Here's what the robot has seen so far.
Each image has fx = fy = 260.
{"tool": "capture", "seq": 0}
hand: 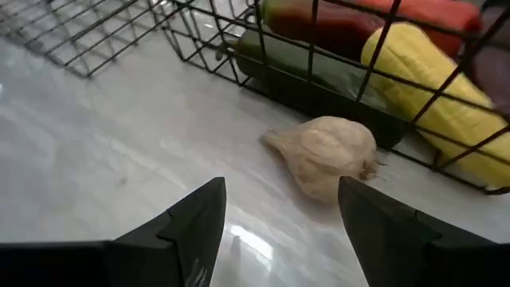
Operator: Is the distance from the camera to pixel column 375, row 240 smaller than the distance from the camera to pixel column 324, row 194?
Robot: Yes.
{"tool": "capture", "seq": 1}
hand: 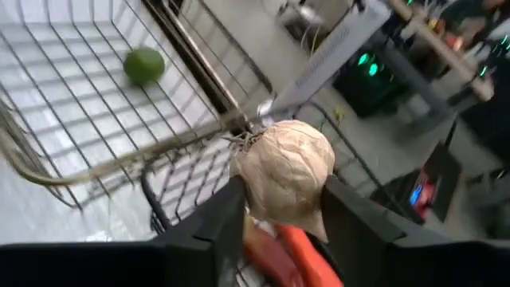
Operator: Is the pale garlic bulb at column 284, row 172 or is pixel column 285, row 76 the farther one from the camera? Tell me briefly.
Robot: Looks like pixel column 285, row 76.
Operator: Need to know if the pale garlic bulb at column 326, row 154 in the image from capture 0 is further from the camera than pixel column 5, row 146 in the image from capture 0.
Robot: No.
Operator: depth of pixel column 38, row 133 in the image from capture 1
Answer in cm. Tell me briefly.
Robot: Roughly 25.8cm.
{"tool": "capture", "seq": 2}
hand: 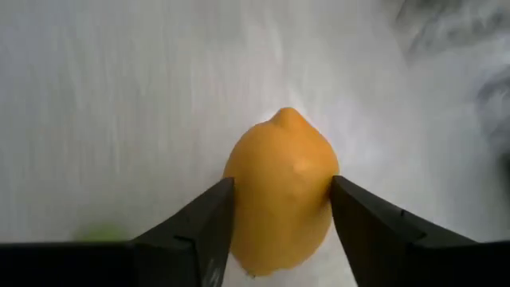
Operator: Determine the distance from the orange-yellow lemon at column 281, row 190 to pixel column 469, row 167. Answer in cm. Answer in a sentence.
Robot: They're about 20.5cm apart.
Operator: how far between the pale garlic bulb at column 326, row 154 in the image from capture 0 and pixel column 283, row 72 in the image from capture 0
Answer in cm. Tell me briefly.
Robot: Around 6.8cm, point to point.
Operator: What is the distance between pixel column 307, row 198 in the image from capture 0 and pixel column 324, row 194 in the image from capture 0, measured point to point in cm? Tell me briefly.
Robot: About 1.9cm, straight-line.
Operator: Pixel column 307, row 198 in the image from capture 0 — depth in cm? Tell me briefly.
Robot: About 16.0cm.
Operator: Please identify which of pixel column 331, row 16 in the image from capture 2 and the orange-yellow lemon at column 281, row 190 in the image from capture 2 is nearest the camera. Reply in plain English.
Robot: The orange-yellow lemon at column 281, row 190 in the image from capture 2, it seems.
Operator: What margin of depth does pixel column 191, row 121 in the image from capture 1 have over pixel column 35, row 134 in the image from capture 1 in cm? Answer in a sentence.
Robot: Pixel column 191, row 121 in the image from capture 1 is 10.6cm farther back.
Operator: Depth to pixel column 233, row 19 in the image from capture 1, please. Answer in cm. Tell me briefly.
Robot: Roughly 256.5cm.
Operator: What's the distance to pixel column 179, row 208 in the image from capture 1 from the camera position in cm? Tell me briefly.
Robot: Roughly 29.2cm from the viewpoint.
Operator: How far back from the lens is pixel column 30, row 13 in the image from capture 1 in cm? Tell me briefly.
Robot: Roughly 32.7cm from the viewpoint.
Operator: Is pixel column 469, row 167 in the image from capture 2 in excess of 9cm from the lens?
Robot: Yes.
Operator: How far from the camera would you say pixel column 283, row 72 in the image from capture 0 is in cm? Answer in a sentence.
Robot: That's 17.6cm.
